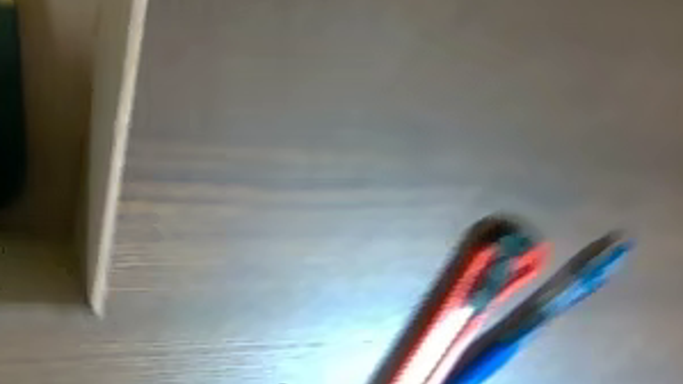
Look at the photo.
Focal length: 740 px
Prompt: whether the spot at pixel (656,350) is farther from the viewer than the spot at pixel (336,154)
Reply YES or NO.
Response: YES.

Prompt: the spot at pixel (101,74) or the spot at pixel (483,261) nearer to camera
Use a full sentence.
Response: Depth-wise, of the spot at pixel (101,74) and the spot at pixel (483,261), the nearer is the spot at pixel (101,74).

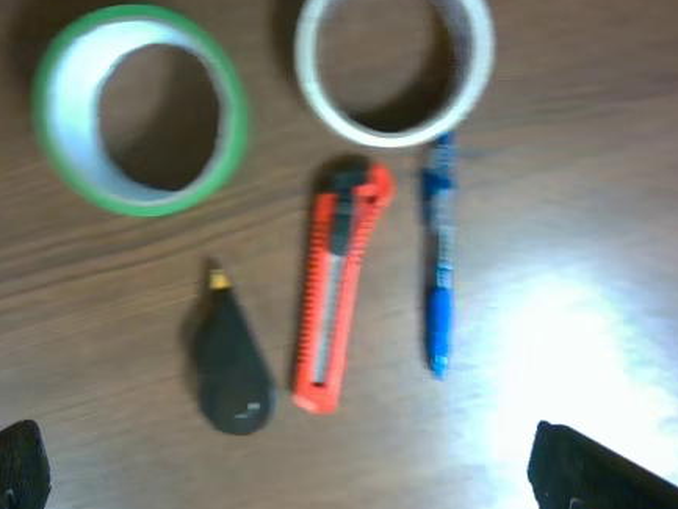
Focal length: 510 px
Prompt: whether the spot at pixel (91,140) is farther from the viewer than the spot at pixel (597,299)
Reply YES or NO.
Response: NO.

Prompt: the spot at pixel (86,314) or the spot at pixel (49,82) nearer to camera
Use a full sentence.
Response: Depth-wise, of the spot at pixel (86,314) and the spot at pixel (49,82), the nearer is the spot at pixel (49,82).

